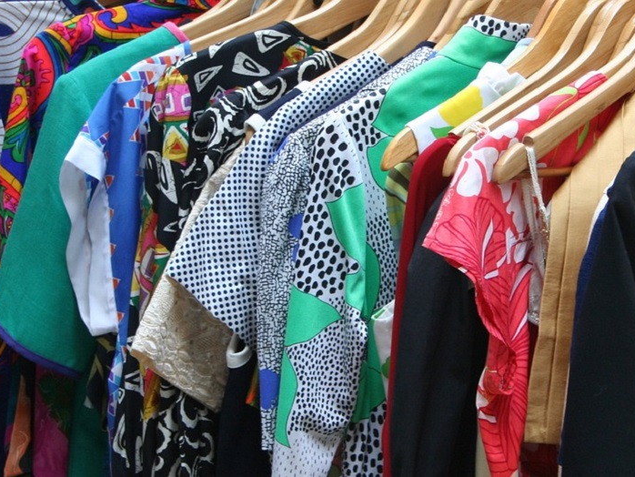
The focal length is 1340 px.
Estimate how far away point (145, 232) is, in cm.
199.3
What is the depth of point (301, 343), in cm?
174.3
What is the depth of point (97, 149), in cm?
198.5
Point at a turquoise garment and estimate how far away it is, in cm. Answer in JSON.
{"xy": [41, 206], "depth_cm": 202.9}
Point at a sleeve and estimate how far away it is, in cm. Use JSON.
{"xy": [90, 221], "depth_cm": 203.2}
